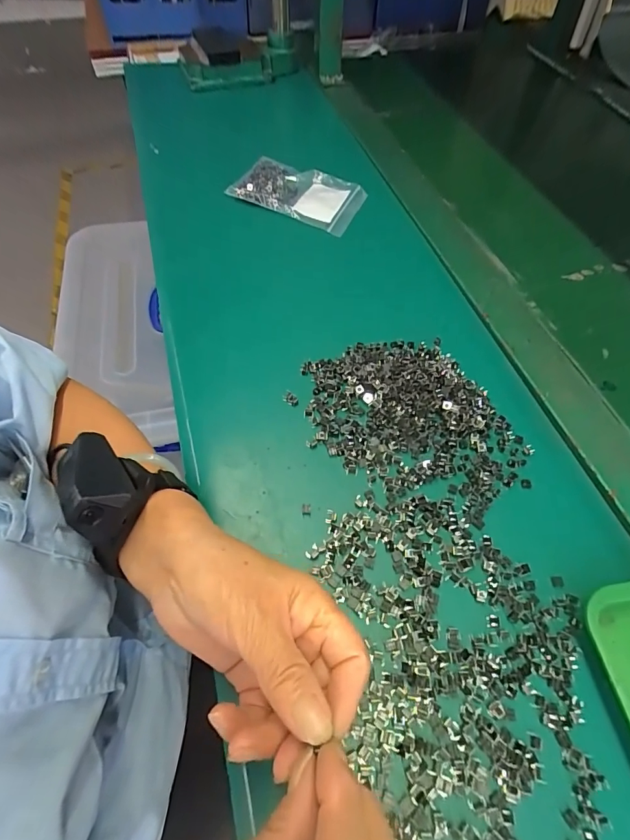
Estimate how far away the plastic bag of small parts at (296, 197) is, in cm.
51.6
